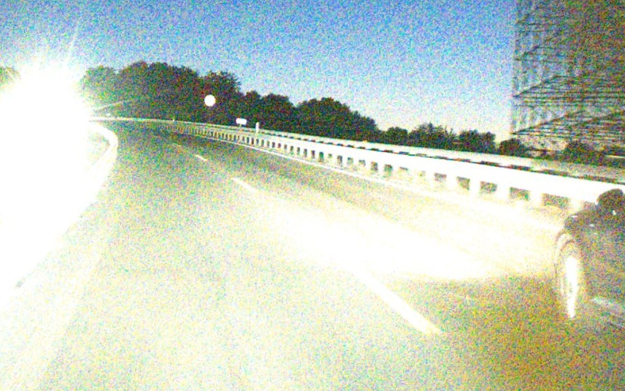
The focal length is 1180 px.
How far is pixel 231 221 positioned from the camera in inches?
689

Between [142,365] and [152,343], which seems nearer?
[142,365]

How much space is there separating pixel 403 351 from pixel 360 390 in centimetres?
118

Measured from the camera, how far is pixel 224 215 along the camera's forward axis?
18541 mm

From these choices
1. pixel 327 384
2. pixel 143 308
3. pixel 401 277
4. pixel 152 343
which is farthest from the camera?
pixel 401 277

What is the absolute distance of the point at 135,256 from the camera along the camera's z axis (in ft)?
42.8

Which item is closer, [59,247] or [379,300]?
[379,300]

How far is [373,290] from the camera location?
1079cm

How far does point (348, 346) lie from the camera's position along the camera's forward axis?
8.24 metres

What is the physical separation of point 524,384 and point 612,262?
5.02ft

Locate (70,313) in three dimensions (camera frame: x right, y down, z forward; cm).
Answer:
(-189, 88, 917)

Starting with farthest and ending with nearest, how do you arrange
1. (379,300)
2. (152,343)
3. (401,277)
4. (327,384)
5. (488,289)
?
(401,277), (488,289), (379,300), (152,343), (327,384)

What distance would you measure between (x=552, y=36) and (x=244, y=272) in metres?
48.0

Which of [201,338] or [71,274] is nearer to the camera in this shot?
[201,338]

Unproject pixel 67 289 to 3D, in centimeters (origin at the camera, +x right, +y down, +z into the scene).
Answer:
(-218, 80, 1041)

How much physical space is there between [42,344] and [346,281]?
4155 mm

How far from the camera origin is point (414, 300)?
33.7 ft

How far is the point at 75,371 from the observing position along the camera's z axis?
7124mm

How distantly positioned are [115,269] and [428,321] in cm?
389

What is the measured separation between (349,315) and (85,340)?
2.29 m

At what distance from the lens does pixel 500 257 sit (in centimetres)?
1367

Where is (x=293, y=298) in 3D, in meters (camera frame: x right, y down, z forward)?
(-0.17, 0.84, 10.23)

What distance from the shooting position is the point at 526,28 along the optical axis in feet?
213
